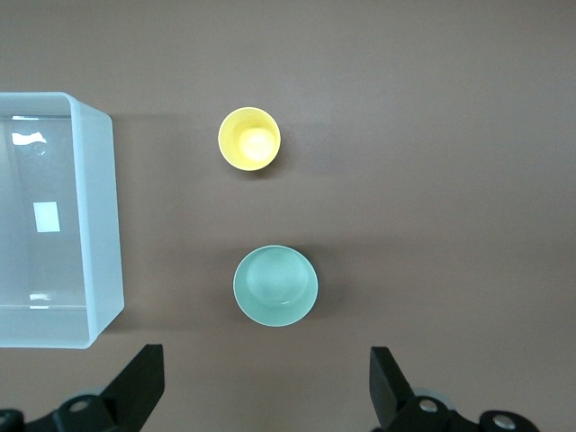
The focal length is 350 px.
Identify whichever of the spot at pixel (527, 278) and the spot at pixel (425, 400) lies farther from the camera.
The spot at pixel (527, 278).
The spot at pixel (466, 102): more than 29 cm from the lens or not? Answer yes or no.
Yes.
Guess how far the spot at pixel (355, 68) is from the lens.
Approximately 49.0 cm.
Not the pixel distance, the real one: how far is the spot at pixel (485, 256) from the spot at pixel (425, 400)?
Approximately 48.9 cm.
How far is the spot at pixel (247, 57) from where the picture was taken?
Approximately 49.1 cm.
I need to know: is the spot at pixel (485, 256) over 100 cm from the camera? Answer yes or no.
No.
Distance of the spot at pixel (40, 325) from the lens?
Approximately 50.8 cm.
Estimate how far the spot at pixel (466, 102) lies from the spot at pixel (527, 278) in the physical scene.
Approximately 28.3 cm.
